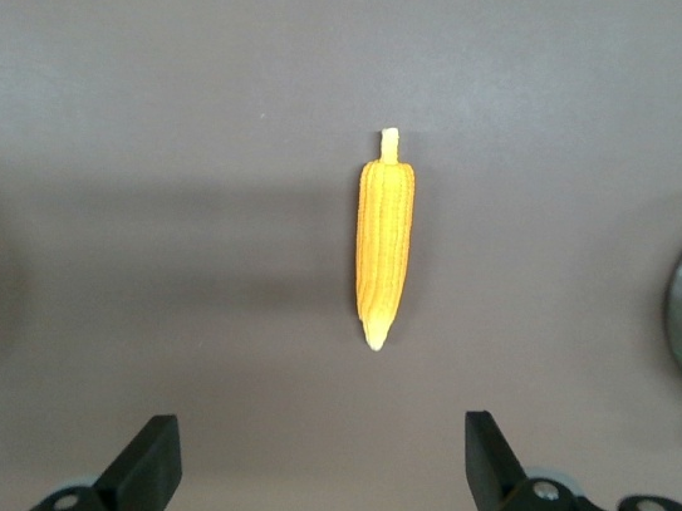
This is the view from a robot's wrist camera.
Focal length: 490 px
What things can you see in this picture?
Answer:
A yellow toy corn cob, a grey surface, black gripper fingers and part of a rounded greyish object.
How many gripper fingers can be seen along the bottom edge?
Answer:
Two gripper fingers can be seen along the bottom edge.
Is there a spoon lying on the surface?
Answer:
No, there is no spoon in view.
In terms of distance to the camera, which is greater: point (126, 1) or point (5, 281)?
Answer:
point (5, 281)
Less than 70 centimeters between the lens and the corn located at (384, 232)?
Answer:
yes
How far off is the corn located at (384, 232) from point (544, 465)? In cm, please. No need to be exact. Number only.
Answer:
31
